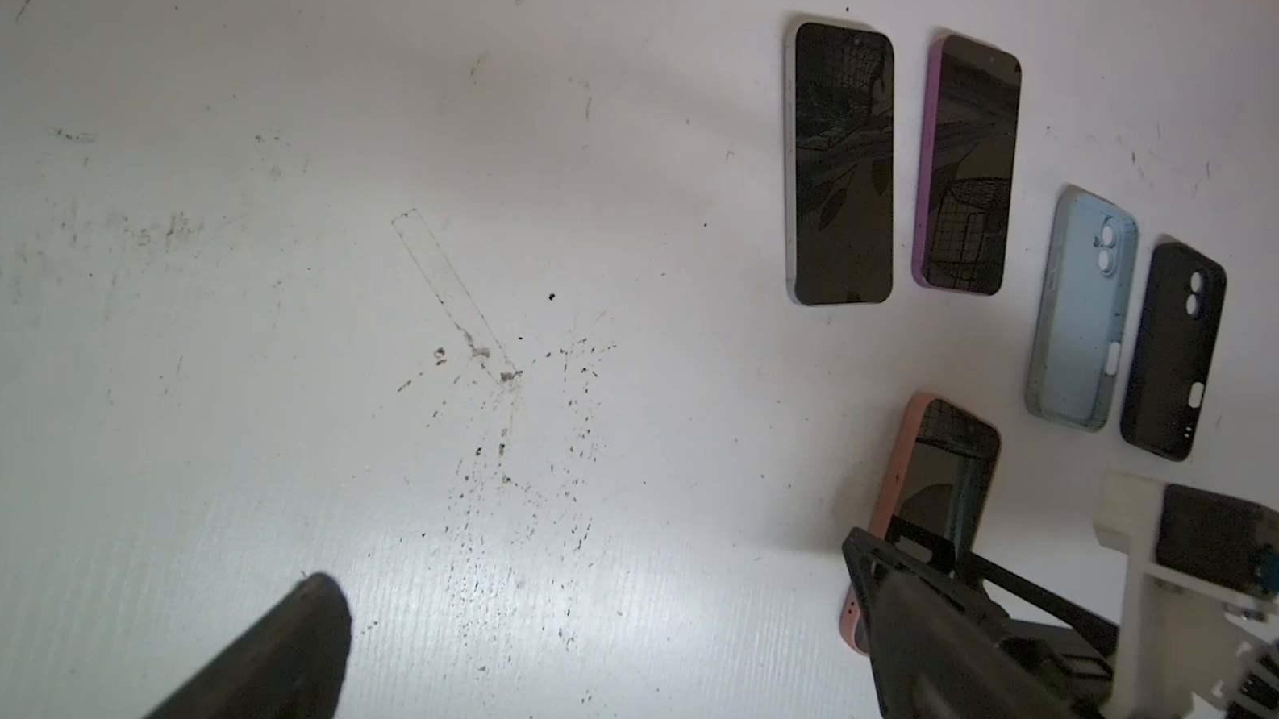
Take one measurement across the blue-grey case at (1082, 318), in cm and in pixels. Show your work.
Actual size ≈ 15.5 cm
Edges: (1065, 424), (1103, 200)
Apparent size = √((1103 − 1065)² + (424 − 200)²) = 227 px
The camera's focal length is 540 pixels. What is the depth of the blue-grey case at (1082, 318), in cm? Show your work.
Depth = focal length × actual size ÷ apparent size = 540 × 15.5 ÷ 227 = 36.9 cm
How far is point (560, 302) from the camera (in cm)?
26.0
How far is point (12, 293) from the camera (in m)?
0.194
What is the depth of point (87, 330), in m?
0.201
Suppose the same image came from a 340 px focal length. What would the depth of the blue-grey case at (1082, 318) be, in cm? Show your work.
Depth = focal length × actual size ÷ apparent size = 340 × 15.5 ÷ 227 = 23.2 cm
